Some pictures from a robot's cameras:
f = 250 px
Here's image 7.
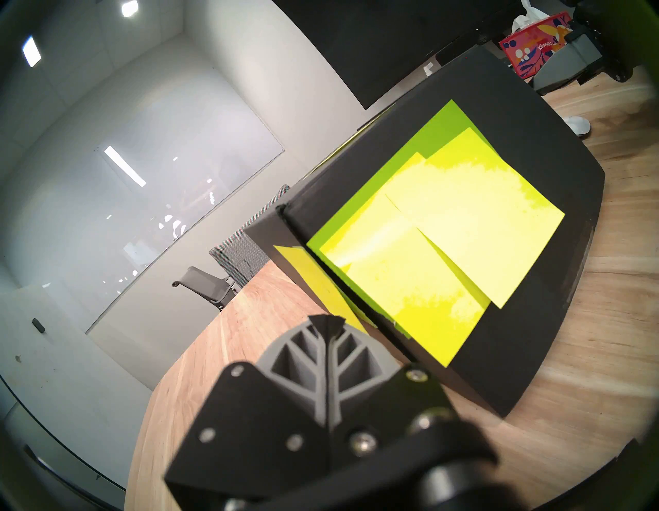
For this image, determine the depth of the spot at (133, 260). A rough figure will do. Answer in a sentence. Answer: The camera sees the spot at (133, 260) at a depth of 2163 mm.
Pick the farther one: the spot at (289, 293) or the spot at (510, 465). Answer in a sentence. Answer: Of the pair the spot at (289, 293) and the spot at (510, 465), the one farther out is the spot at (289, 293).
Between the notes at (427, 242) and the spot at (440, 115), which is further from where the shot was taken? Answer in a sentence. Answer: From the camera's viewpoint, the farther of the spot at (440, 115) and the notes at (427, 242) is the spot at (440, 115).
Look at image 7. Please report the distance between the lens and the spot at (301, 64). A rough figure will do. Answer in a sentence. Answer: The camera sees the spot at (301, 64) at a depth of 1686 mm.
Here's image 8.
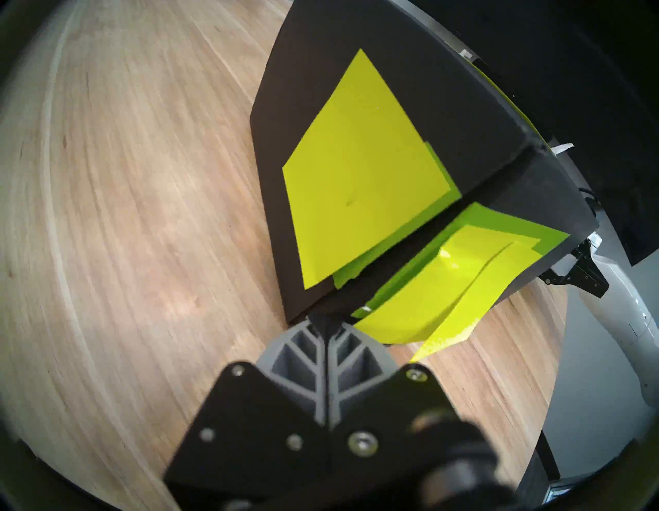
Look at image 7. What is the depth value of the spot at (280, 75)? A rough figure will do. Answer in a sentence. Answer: Relative to the camera, the spot at (280, 75) sits at a depth of 1913 mm.
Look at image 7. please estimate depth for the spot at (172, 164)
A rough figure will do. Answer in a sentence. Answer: Relative to the camera, the spot at (172, 164) sits at a depth of 2294 mm.
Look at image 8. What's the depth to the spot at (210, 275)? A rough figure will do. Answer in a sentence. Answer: In camera coordinates, the spot at (210, 275) has a depth of 155 mm.
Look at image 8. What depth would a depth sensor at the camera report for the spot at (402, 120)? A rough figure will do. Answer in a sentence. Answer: The camera sees the spot at (402, 120) at a depth of 87 mm.
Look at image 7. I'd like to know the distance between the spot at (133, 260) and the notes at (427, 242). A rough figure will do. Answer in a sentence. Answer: The actual distance between the spot at (133, 260) and the notes at (427, 242) is close to 2785 mm.
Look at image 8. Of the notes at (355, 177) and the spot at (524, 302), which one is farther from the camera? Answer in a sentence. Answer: Between the spot at (524, 302) and the notes at (355, 177), the greater distance from the camera belongs to the spot at (524, 302).
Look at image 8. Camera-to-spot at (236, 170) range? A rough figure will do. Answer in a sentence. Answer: Seen from the camera, the spot at (236, 170) lies at a depth of 205 mm.
